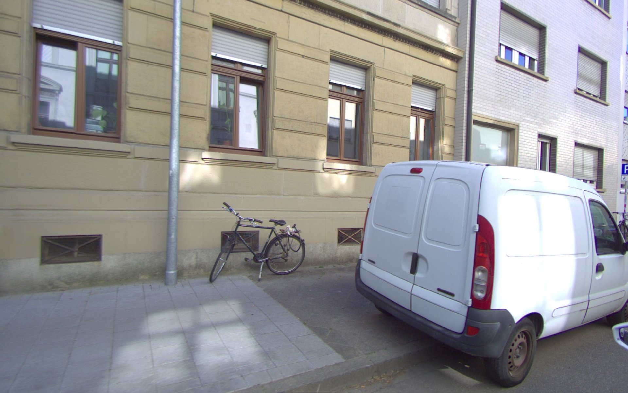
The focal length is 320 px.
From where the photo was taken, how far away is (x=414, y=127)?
7937 mm

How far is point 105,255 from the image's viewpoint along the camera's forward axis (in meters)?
4.35

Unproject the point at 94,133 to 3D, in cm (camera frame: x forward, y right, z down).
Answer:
(468, -322, -91)

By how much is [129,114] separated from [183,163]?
0.97m

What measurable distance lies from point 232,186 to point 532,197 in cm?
419

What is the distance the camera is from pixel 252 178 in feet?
18.2

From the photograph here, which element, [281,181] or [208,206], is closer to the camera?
[208,206]

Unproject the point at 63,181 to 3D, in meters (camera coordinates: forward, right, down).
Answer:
(4.24, -3.33, -0.22)

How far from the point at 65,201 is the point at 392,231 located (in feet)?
13.8

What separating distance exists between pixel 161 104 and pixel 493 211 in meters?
4.56

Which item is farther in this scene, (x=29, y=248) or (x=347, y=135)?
(x=347, y=135)

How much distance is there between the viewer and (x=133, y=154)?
4.66 m

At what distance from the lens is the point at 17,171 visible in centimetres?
402

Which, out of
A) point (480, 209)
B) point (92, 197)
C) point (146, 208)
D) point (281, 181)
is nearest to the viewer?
point (480, 209)

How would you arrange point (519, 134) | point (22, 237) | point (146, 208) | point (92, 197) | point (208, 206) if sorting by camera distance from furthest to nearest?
point (519, 134), point (208, 206), point (146, 208), point (92, 197), point (22, 237)

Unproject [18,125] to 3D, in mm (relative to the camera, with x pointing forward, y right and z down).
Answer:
(4007, -3702, -881)

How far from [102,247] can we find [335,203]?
3893 millimetres

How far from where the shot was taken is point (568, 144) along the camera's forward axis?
10.8 metres

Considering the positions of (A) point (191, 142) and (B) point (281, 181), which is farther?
(B) point (281, 181)

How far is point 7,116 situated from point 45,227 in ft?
4.50

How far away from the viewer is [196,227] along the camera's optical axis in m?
4.95

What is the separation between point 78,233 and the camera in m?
4.23

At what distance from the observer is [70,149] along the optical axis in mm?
4250
